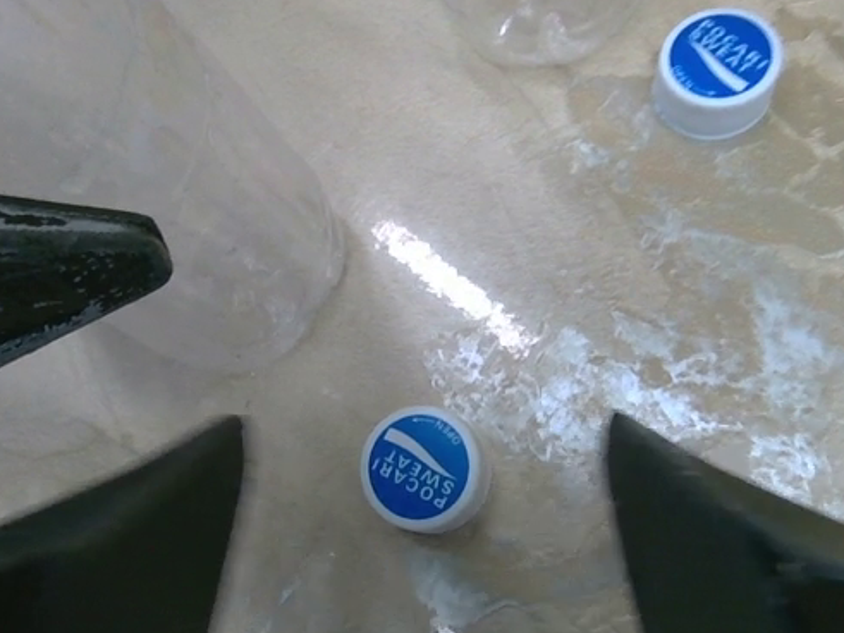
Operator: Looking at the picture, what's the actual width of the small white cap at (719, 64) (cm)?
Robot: That'd be about 2.9 centimeters.
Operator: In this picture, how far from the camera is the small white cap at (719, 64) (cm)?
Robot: Roughly 16.7 centimeters.
